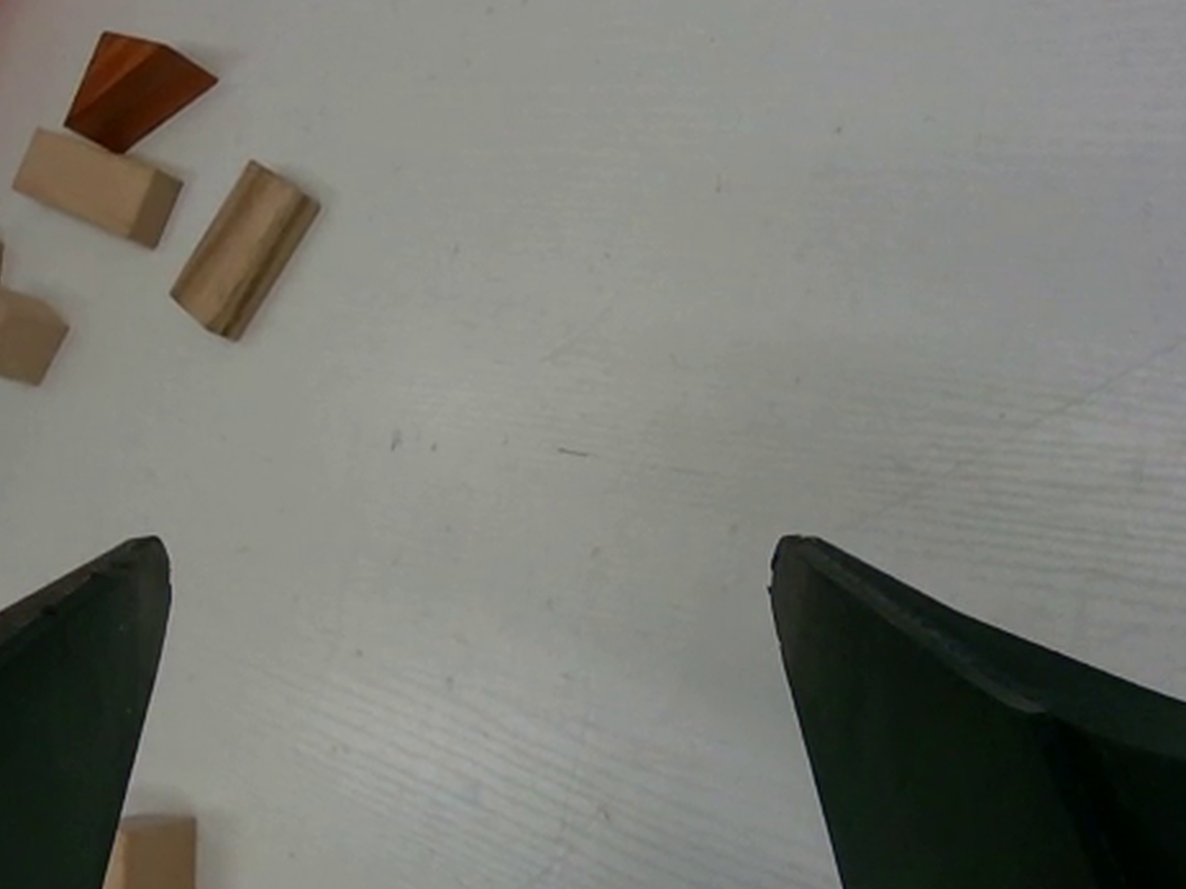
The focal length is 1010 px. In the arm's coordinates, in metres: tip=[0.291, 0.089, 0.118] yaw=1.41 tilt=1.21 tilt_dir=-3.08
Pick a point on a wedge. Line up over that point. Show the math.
Wedge: at (137, 85)
Spot straight below the gripper: (737, 602)
Offset right in the image ≈ -0.217 m
Offset up in the image ≈ 0.208 m
Image right, in the arm's axes = (cos(yaw), sin(yaw)) = (cos(1.41), sin(1.41)) = (0.160, 0.987)
Image up, in the arm's axes = (-sin(yaw), cos(yaw)) = (-0.987, 0.160)
Move = offset right × image right + offset up × image up = -0.217 × (0.160, 0.987) + 0.208 × (-0.987, 0.160) = (-0.240, -0.181) m
Goal = tip + move = (0.291, 0.089) + (-0.240, -0.181) = (0.051, -0.092) m
Distance to move = √((-0.240)² + (-0.181)²) = 0.301 m
Lined up already (within 0.02 m)? 0.301 ≥ 0.02, so no
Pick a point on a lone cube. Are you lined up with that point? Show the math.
Lone cube: at (149, 872)
Spot straight below the gripper: (737, 602)
Offset right in the image ≈ -0.186 m
Offset up in the image ≈ -0.078 m
Image right, in the arm's axes = (cos(yaw), sin(yaw)) = (cos(1.41), sin(1.41)) = (0.160, 0.987)
Image up, in the arm's axes = (-sin(yaw), cos(yaw)) = (-0.987, 0.160)
Move = offset right × image right + offset up × image up = -0.186 × (0.160, 0.987) + (-0.078) × (-0.987, 0.160) = (0.047, -0.196) m
Goal = tip + move = (0.291, 0.089) + (0.047, -0.196) = (0.338, -0.107) m
Distance to move = √(0.047² + (-0.196)²) = 0.202 m
Lined up (within 0.02 m)? 0.202 ≥ 0.02, so no
